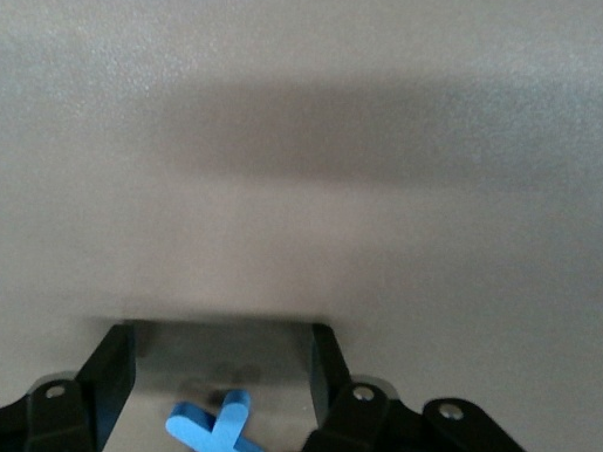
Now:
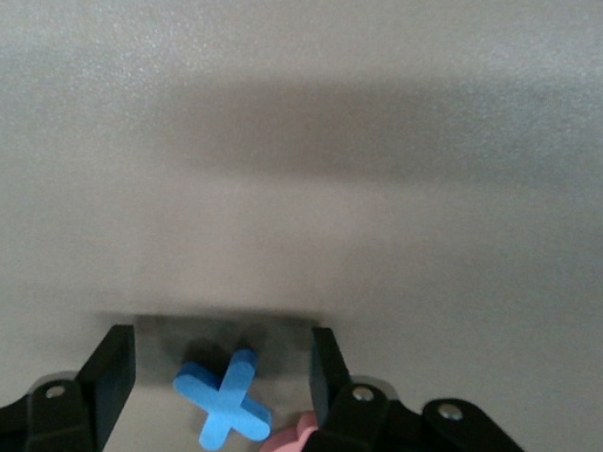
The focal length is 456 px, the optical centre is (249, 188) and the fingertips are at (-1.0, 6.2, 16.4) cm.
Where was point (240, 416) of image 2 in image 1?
out of view
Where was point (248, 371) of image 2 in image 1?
[242, 413]
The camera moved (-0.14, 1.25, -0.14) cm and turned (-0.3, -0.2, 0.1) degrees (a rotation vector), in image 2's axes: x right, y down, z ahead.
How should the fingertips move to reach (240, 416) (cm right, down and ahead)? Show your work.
In image 1: out of view, so can't triangulate
Depth ≈ 15.5 cm
Right of the camera = (x - centre x) · depth / focal length = (240 - 249) · 15.5 / 456 = -0.3 cm
Down from the camera = (y - centre y) · depth / focal length = (416 - 188) · 15.5 / 456 = 7.8 cm
Offset = (right, down, depth) - fingertips = (-0.3, 7.8, 15.5) - (-1.0, 6.2, 16.4) = (0.7, 1.6, -0.9) cm
Between the fingers? maybe
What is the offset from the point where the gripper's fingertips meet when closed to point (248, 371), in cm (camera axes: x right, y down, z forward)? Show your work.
In image 1: (242, 413)
Lens distortion: small
With the camera's turn undone = (242, 413) rotated by (0.3, 0.2, -0.1) degrees = (244, 410)
Disparity in y = 410 - 371 = 39 px
Pixels from centre = 410 - 188 = 222 px
Depth = (focal length · move down - pixels from centre · move ahead) / disparity = (456 · 1.25 - 222 · (-0.14)) / 39 = (570 - (-31.08)) / 39 = 601.08 / 39 = 15.4 cm
Right of the camera = (x - centre x) · depth / focal length = (248 - 249) · 15.4 / 456 = 0.0 cm
Down from the camera = (y - centre y) · depth / focal length = (371 - 188) · 15.4 / 456 = 6.2 cm
Offset = (right, down, depth) - fingertips = (0.0, 6.2, 15.4) - (-1.0, 6.2, 16.4) = (1.0, 0.0, -1.0) cm
Between the fingers? yes
